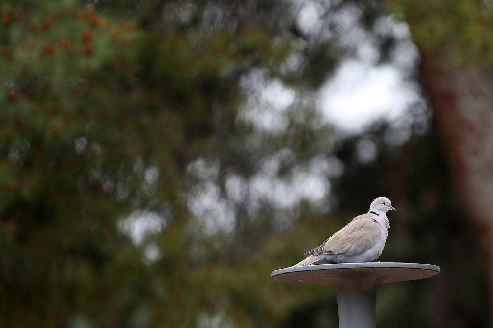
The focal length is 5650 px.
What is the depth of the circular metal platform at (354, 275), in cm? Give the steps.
Edge pixels: (271, 274), (437, 274)
True span ≈ 37.7 cm
Span in pixels = 437 - 271 = 166 px
Depth = focal length · true span / span in pixels = 5650 · 37.7 / 166 = 1283.2 cm
